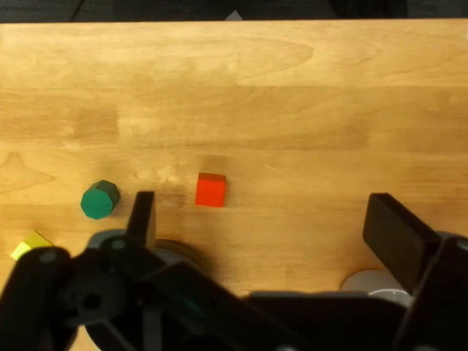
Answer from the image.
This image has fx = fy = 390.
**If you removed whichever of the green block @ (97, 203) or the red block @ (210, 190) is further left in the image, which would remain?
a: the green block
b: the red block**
b

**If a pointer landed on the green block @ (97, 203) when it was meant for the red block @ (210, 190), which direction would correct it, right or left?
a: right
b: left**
a

